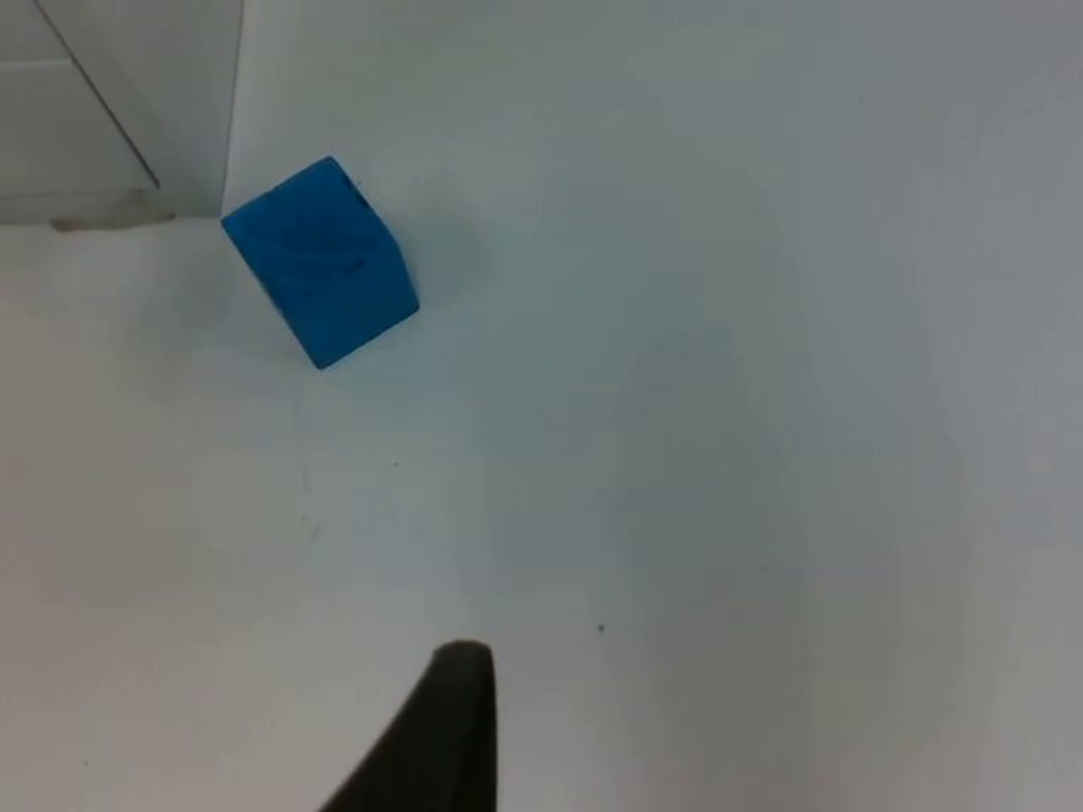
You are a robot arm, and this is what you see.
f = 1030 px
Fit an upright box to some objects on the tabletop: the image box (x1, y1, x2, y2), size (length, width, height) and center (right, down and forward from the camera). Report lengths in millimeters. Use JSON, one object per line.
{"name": "blue cube", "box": [222, 157, 420, 369], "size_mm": [51, 49, 53], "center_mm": [-83, -52, 406]}

